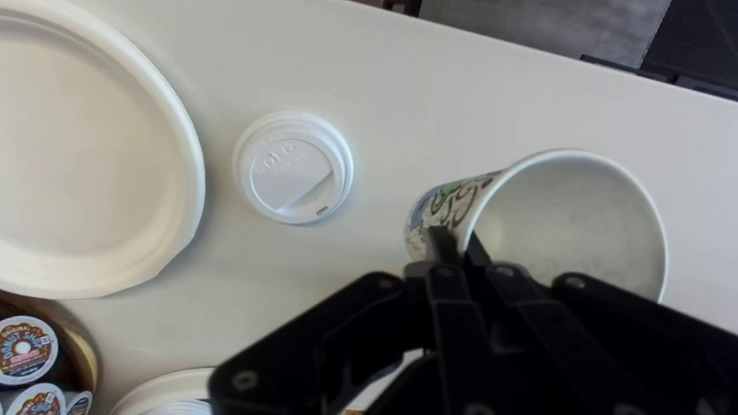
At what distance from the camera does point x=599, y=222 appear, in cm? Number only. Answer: 18.9
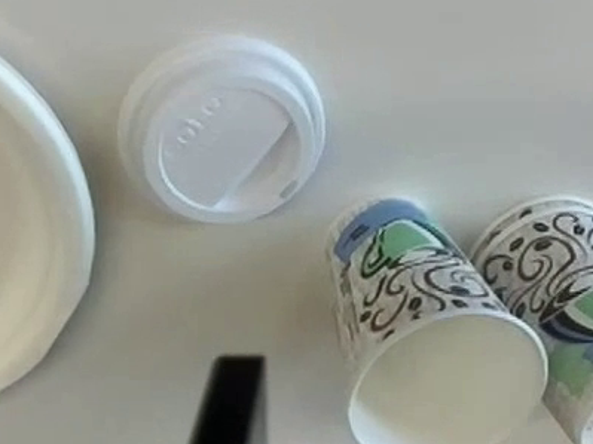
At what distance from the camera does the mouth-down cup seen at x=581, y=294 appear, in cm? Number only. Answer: 49.8
